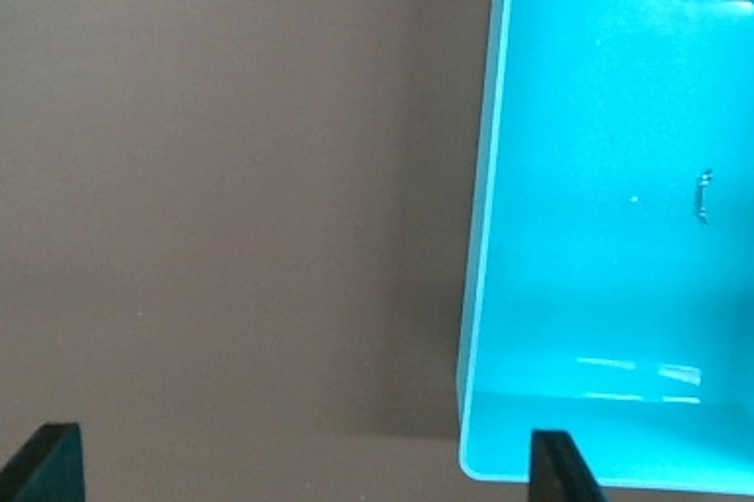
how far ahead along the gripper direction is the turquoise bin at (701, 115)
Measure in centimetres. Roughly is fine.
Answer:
37 cm.
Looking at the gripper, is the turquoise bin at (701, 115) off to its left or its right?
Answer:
Right.
